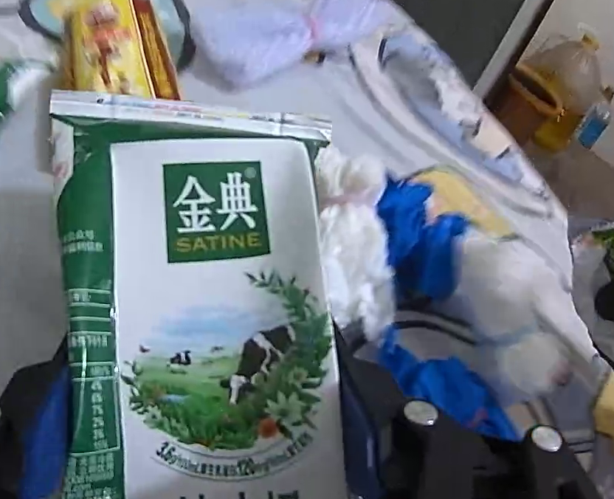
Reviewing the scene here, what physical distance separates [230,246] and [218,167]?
21mm

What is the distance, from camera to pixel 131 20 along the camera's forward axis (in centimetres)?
20.7

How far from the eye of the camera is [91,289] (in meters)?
0.09

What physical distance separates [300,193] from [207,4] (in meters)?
0.27

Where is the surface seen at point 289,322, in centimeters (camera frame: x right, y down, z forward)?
(-0.4, 1.7, 10.2)

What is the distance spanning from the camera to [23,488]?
0.187 ft

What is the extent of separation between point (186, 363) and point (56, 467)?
36mm

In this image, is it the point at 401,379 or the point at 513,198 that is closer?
the point at 401,379

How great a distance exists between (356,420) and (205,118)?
8.4 centimetres

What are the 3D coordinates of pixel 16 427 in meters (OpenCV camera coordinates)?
(-0.050, 0.034, 0.066)

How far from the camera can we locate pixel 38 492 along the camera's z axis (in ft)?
0.20

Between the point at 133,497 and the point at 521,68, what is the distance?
169.2cm

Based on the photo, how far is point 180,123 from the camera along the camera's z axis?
113mm

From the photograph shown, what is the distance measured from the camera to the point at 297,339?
101mm

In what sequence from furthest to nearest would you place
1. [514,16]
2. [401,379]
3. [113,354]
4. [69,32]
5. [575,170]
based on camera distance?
1. [575,170]
2. [514,16]
3. [69,32]
4. [401,379]
5. [113,354]

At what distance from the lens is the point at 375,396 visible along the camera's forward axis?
3.60 inches

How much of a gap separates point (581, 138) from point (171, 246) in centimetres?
205.9

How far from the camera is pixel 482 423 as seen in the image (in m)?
0.16

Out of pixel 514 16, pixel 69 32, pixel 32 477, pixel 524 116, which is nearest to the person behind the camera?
pixel 32 477

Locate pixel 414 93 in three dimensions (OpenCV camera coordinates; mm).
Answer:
(87, -116, 329)

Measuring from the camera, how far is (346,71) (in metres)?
0.31

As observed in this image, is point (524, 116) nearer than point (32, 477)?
No
